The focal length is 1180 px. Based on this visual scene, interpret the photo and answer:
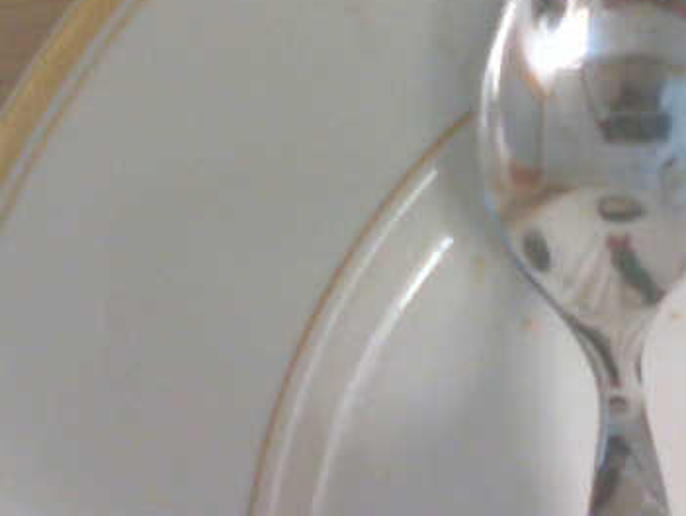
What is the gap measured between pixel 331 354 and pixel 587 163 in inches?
1.60

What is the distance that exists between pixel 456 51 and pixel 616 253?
0.034 metres

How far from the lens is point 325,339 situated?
0.501 feet

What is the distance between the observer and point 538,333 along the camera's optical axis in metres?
0.155

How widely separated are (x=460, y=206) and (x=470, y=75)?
0.017 meters

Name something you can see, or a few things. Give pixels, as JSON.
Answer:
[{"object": "white plate", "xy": [122, 352]}, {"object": "spoon", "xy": [612, 98]}]

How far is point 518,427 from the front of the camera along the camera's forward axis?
0.506 ft

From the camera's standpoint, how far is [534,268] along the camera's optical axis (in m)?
0.144

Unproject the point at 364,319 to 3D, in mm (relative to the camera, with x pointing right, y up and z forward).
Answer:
(3, -8, 153)

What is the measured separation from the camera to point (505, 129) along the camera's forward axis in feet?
0.470

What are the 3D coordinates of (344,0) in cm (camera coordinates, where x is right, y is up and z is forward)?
(0.0, 3.3, 15.1)

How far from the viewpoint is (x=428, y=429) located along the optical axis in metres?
0.154

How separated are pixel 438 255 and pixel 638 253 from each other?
0.026 meters

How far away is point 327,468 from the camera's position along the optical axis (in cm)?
15.3

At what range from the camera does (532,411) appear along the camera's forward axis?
6.08 inches
